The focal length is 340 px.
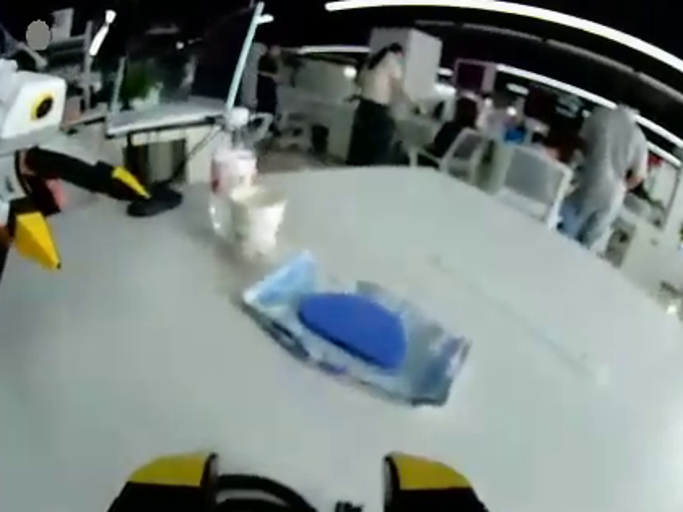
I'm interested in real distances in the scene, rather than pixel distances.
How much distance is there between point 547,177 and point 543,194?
107 millimetres

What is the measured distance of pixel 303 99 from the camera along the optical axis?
4544mm

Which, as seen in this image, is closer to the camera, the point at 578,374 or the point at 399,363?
the point at 399,363

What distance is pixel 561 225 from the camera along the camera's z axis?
6.589 feet

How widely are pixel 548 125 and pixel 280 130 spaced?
339.7 cm

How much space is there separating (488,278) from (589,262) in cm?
44.3

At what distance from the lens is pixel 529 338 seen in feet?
1.22

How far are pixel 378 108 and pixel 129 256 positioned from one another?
341.9cm

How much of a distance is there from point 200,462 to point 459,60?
3.91 meters

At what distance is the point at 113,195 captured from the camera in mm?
284

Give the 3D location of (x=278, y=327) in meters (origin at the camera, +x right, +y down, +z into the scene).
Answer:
(-0.057, 0.065, 0.306)

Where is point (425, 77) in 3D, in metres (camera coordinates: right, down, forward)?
(1.317, -2.708, 4.608)

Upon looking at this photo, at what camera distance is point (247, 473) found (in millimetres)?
182

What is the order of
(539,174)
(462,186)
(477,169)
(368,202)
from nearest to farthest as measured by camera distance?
(368,202), (462,186), (539,174), (477,169)

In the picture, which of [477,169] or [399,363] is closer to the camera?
[399,363]

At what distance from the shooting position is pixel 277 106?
14.930 ft

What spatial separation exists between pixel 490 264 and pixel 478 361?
256 mm

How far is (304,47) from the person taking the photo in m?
4.98

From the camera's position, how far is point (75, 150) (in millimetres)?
250

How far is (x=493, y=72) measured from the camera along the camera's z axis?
278.2 centimetres

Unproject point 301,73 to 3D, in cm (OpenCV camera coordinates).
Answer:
(-50.6, -278.8, 470.7)

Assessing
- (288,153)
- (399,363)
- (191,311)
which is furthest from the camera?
(288,153)

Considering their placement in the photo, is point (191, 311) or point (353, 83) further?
point (353, 83)
